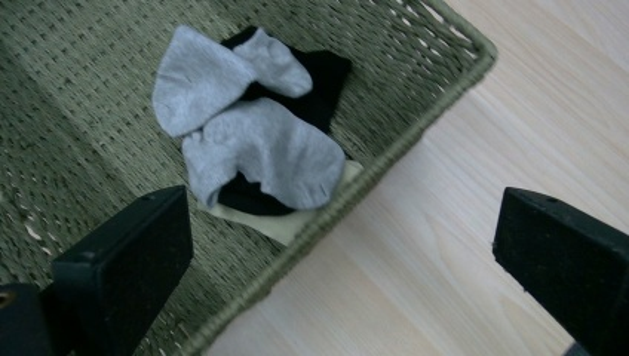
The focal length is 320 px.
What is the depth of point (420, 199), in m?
0.269
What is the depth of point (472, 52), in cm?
17.0
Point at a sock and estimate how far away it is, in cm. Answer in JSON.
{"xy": [254, 141], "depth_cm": 20.7}
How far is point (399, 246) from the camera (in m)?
0.262
